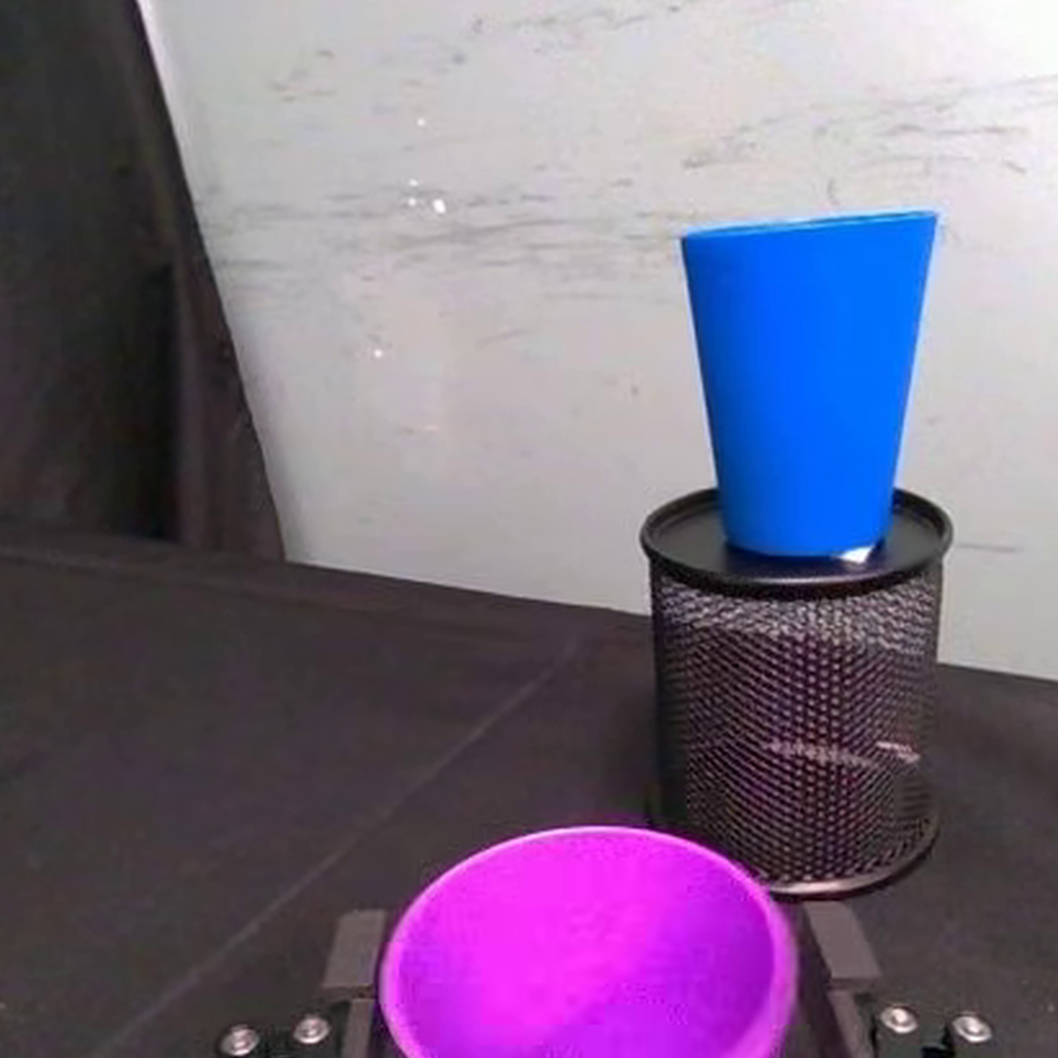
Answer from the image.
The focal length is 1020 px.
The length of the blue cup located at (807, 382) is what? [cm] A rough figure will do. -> 8 centimeters
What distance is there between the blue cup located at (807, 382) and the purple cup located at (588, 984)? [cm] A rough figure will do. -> 15 centimeters
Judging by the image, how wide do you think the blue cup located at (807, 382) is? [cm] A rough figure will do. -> 5 centimeters
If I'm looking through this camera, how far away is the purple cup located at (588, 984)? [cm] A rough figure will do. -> 17 centimeters
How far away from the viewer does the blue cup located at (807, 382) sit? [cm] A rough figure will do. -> 24 centimeters
